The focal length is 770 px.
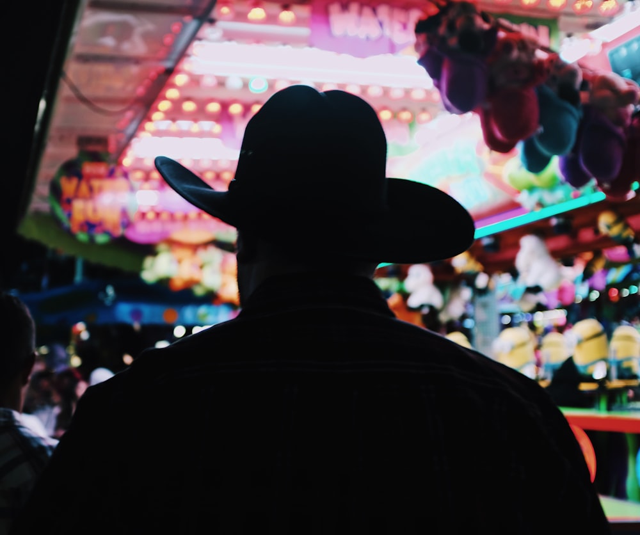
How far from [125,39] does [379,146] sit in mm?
4657

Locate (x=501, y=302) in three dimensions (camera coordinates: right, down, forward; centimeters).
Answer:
(336, 65, 1423)

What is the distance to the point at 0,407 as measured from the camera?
226cm

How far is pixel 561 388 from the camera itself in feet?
20.6

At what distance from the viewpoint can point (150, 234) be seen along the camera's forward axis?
952 cm

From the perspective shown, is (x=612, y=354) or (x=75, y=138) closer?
(x=612, y=354)

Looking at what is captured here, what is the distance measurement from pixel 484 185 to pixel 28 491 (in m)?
4.59

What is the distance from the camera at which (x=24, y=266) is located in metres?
20.1

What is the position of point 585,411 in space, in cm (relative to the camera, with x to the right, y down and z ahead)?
(194, 105, 562)

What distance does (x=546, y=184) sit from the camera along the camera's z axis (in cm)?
509

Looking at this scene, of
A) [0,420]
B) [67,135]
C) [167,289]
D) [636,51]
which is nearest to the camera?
[0,420]

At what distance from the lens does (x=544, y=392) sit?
1.26 m

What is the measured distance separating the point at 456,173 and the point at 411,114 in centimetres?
183

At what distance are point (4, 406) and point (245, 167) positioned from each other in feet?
4.58

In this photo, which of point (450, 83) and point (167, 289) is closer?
point (450, 83)

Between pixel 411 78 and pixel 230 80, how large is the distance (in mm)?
1606

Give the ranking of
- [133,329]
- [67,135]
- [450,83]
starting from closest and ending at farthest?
[450,83]
[67,135]
[133,329]

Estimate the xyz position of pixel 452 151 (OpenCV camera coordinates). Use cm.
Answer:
(104, -91, 604)

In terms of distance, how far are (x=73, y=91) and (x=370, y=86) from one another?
103 inches

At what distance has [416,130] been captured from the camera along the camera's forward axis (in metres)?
7.59

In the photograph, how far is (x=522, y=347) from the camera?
272 inches

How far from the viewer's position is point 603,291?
310 inches

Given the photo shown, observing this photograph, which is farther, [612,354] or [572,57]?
[612,354]
